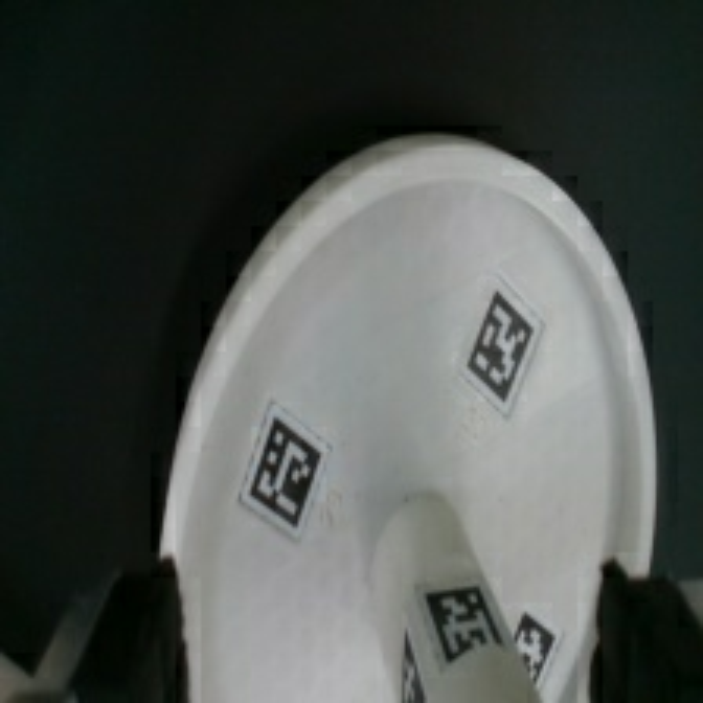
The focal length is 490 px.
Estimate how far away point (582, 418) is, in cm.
21.0
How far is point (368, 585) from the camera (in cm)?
20.2
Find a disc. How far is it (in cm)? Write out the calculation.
Location: (434, 315)
Opposite edges: (183, 418), (651, 418)
Size in the image = 651 - 183 = 468 px
Physical size ≈ 18.2 cm
Depth = focal length * physical size / size in the image = 490 * 18.2 / 468 = 19.1 cm
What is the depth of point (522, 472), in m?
0.210
